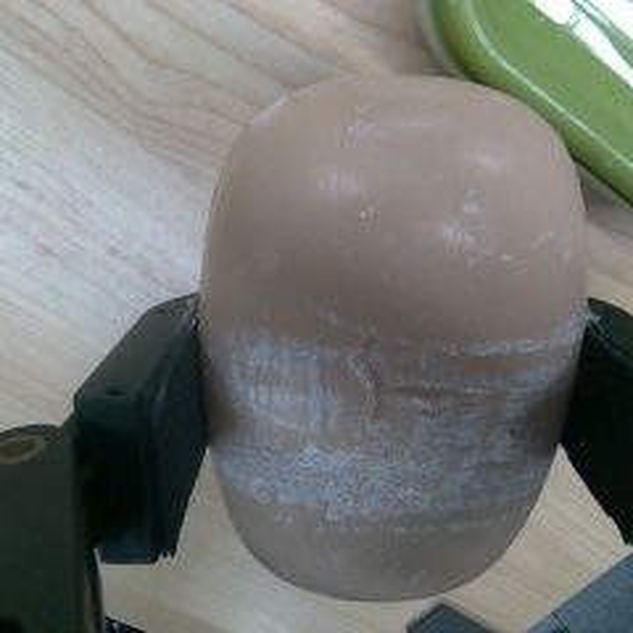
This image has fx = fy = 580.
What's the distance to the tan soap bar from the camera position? It's about 69mm away.
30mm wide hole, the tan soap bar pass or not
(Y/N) N
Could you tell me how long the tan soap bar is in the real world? About 75mm, I think.
